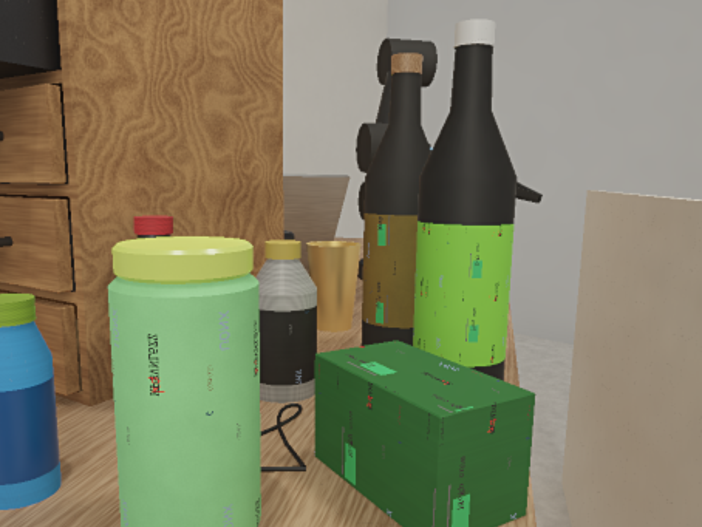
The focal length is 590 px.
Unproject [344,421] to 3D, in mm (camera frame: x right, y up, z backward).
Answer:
(-4, -96, -357)

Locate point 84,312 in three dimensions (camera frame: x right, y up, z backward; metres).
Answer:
(-0.210, -0.039, -0.457)

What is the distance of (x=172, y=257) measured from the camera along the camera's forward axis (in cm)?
25.3

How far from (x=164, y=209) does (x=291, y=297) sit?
146mm

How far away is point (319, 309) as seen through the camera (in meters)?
0.72

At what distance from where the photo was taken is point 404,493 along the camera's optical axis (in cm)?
31.0

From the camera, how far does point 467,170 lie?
44.8 cm

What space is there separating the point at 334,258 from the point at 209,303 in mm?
445

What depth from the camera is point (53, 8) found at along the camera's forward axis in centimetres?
43.4

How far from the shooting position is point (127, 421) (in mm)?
268

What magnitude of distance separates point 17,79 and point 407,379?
0.39m

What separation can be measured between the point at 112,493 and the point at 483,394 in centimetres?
22.1

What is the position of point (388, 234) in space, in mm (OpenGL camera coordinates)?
(36, 28, -575)

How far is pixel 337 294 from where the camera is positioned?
0.71 m

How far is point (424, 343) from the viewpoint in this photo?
48.1 cm

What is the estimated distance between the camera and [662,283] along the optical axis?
0.93m

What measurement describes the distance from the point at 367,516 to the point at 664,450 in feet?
2.31
